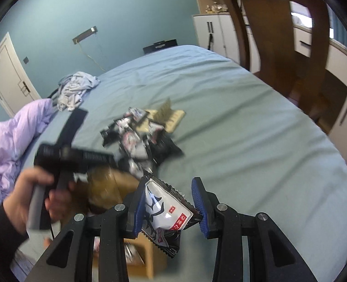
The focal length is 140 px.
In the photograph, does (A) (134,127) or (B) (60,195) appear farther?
(A) (134,127)

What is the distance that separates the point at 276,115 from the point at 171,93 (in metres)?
0.314

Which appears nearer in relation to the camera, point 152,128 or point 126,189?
point 126,189

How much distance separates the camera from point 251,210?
0.180m

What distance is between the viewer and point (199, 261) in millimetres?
152

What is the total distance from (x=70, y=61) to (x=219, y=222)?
6.808 ft

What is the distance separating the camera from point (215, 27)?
1077mm

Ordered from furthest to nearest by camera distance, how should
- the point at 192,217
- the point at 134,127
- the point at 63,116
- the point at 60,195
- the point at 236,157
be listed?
the point at 63,116 → the point at 134,127 → the point at 236,157 → the point at 60,195 → the point at 192,217

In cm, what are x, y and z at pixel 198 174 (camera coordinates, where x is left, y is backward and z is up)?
(-4.5, -24.5, -5.9)

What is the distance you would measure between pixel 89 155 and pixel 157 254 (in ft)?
0.534

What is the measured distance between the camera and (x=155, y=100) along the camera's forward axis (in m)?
0.420

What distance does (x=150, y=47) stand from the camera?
139.6 cm

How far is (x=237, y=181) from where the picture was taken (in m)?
0.217

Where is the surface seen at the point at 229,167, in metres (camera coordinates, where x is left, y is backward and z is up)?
(-0.100, -0.237, -0.048)

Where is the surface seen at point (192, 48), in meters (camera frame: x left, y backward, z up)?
(-0.123, -0.744, 0.583)

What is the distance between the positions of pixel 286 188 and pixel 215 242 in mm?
154

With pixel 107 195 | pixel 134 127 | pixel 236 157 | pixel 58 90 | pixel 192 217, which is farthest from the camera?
pixel 58 90

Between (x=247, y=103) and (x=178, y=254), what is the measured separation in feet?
1.221

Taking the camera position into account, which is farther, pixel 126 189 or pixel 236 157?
pixel 236 157

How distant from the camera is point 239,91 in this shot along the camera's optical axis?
0.367 meters

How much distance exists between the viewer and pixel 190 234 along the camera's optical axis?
0.602 feet

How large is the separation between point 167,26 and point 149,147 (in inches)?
70.18

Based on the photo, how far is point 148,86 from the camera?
0.496 metres
